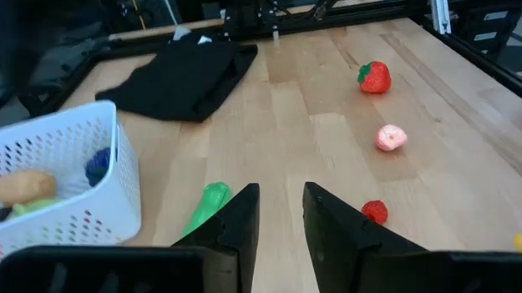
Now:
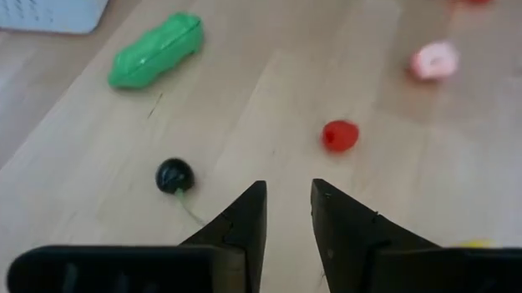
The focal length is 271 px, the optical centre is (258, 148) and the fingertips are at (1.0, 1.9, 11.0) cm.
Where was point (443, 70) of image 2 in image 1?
[401, 139]
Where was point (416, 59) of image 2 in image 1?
[380, 140]
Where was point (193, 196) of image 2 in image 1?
out of view
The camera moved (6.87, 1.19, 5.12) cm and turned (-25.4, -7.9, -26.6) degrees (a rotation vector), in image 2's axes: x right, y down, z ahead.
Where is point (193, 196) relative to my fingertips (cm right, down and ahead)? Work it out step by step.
Match in image 1: out of view, so can't triangulate
Estimated depth: about 18.5 cm
Right of the camera = (x - centre x) * depth / focal length = (193 - 258) * 18.5 / 271 = -4.4 cm
Down from the camera = (y - centre y) * depth / focal length = (196 - 148) * 18.5 / 271 = 3.3 cm
From the fingertips = (right, down, depth) - fingertips = (-4.4, 3.3, 18.5) - (1.0, 1.9, 11.0) = (-5.4, 1.4, 7.5) cm
Between the fingers? no
